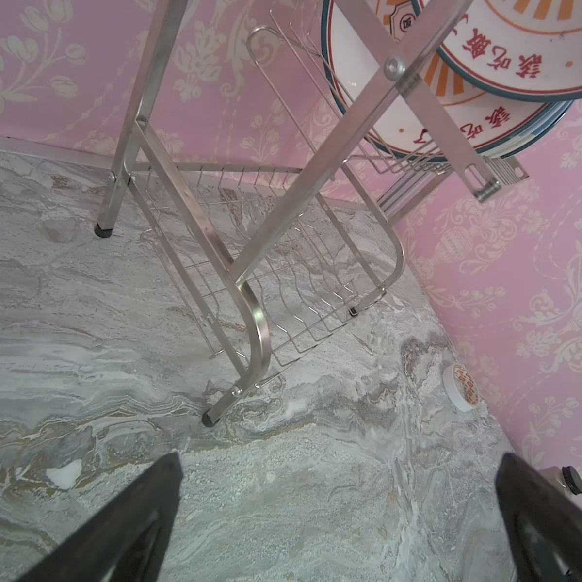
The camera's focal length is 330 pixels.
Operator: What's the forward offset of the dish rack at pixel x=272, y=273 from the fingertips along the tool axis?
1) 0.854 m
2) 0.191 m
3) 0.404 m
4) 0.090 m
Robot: 3)
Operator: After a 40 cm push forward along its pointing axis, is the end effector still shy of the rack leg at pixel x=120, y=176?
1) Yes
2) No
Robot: 2)
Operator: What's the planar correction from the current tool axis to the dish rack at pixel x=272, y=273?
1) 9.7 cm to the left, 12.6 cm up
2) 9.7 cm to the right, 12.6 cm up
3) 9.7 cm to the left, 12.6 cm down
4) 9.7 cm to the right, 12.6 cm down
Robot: 3)
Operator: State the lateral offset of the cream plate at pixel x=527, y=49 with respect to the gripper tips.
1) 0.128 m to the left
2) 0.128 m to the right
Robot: 2)
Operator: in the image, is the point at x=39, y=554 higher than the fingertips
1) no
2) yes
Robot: 1)
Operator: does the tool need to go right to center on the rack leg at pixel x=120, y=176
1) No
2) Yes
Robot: 1)
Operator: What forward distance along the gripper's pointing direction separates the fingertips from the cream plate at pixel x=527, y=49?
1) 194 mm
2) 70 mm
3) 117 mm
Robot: 1)
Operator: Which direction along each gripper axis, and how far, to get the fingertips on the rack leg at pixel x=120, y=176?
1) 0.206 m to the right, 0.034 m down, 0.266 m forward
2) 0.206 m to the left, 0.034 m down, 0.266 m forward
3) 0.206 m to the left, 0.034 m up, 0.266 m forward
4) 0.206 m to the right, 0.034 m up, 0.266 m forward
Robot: 3)
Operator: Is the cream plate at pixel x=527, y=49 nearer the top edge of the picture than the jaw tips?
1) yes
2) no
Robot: 1)
